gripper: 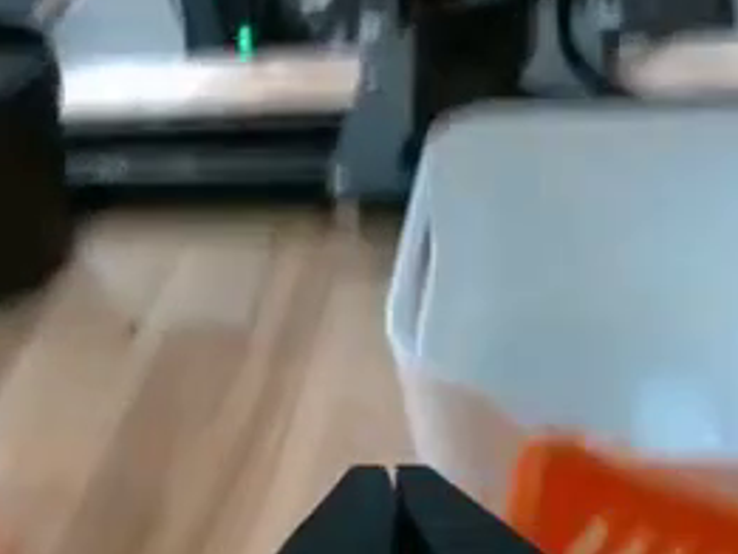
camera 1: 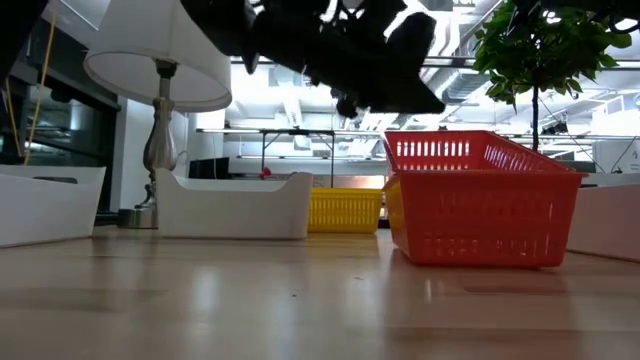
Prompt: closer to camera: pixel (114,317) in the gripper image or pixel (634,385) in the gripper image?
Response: pixel (634,385) in the gripper image

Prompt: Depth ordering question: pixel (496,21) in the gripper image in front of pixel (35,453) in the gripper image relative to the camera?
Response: No.

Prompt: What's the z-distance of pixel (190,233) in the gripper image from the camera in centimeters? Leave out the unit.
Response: 43.7

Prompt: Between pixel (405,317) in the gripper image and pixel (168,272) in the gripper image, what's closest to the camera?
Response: pixel (405,317) in the gripper image

